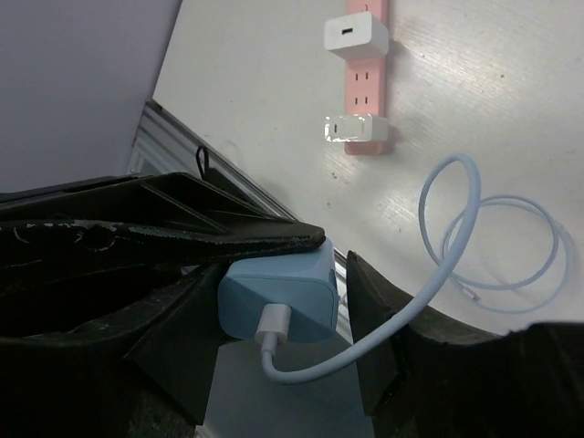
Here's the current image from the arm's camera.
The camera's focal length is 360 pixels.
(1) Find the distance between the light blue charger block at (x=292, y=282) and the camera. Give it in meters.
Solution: 0.119
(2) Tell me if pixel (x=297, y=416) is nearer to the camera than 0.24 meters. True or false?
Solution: False
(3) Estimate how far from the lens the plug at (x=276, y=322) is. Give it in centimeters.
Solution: 11.3
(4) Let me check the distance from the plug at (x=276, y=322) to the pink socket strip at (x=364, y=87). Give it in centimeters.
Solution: 37.5
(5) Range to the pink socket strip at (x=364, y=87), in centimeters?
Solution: 42.6
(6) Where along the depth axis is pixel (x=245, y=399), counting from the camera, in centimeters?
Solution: 63.8
